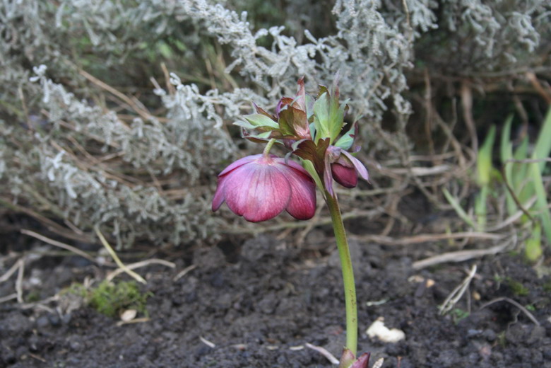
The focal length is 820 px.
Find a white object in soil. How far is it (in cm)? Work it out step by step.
Pixel: (384, 332)
Edges: (369, 327), (404, 338)
Apparent size = sqrt((404 - 369)^2 + (338 - 327)^2) = 37 px
True size: about 2.5 cm
Distance = focal length * true size / apparent size = 820 * 2.5 / 37 = 55.4 cm
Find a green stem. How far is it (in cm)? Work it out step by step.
Pixel: (345, 273)
Edges: (334, 197), (355, 354)
Apparent size = sqrt((355 - 334)^2 + (354 - 197)^2) = 158 px
True size: about 8.8 cm
Distance = focal length * true size / apparent size = 820 * 8.8 / 158 = 45.7 cm
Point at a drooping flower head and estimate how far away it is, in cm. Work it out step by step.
Pixel: (286, 175)
Edges: (212, 209), (347, 110)
Apparent size = sqrt((347 - 212)^2 + (209 - 110)^2) = 167 px
True size: about 8.9 cm
Distance = focal length * true size / apparent size = 820 * 8.9 / 167 = 43.7 cm
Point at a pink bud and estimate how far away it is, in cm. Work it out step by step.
Pixel: (265, 188)
Edges: (218, 185), (315, 192)
Apparent size = sqrt((315 - 218)^2 + (192 - 185)^2) = 97 px
True size: about 5.1 cm
Distance = focal length * true size / apparent size = 820 * 5.1 / 97 = 43.1 cm
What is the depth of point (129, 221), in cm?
66.1
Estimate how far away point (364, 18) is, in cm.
56.8
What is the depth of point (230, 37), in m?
0.574
